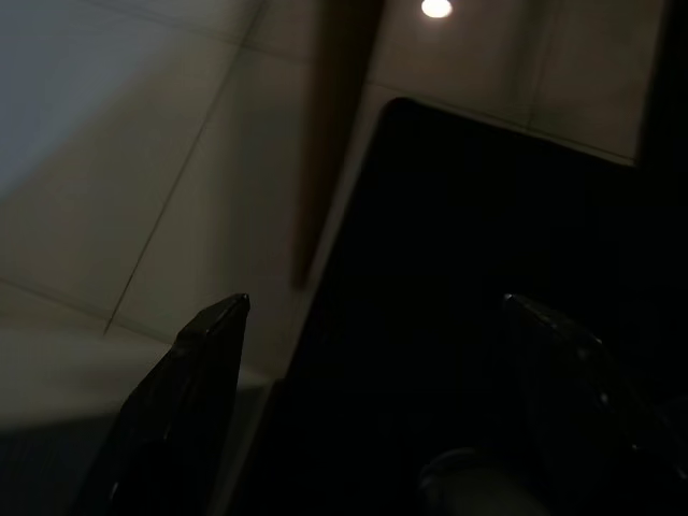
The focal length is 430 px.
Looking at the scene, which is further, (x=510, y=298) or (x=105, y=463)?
(x=510, y=298)

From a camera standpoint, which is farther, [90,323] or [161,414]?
[90,323]

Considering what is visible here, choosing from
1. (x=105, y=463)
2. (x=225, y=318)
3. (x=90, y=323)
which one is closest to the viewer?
(x=105, y=463)

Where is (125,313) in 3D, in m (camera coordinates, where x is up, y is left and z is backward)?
(-0.090, 0.374, -0.725)

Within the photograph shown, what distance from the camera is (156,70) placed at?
0.848m

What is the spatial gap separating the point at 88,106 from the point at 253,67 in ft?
1.088

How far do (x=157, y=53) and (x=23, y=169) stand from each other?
1.128 ft

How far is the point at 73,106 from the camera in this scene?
831 mm

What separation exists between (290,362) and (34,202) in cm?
57.9

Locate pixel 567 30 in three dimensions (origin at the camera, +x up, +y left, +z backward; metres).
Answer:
(0.472, -0.456, -0.867)

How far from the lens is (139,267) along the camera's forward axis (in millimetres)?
747

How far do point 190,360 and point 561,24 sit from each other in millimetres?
1054

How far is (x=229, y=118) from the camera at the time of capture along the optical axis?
818 mm

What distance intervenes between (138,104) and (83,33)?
0.216m

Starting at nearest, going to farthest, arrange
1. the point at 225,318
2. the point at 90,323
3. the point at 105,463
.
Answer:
the point at 105,463
the point at 225,318
the point at 90,323

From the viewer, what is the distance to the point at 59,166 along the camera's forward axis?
80.7 cm

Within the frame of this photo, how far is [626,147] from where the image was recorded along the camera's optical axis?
80.9cm

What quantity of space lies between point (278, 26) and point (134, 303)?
61.3 cm

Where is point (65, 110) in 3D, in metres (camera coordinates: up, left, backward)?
(0.296, 0.550, -0.830)

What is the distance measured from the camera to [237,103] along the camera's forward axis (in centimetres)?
82.6

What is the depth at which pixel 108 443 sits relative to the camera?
6.4cm

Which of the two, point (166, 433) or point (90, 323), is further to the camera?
point (90, 323)

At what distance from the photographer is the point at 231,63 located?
2.785 feet
